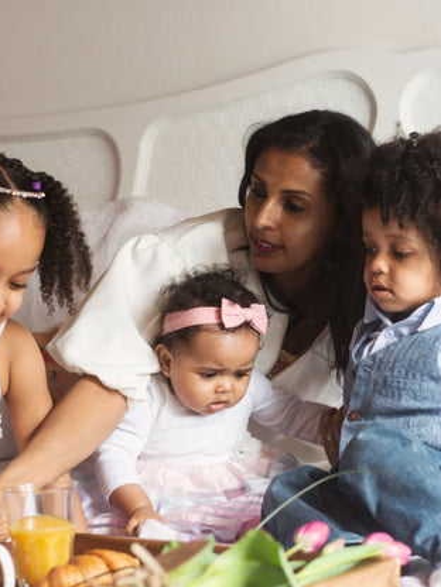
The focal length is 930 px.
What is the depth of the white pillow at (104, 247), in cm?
203.3
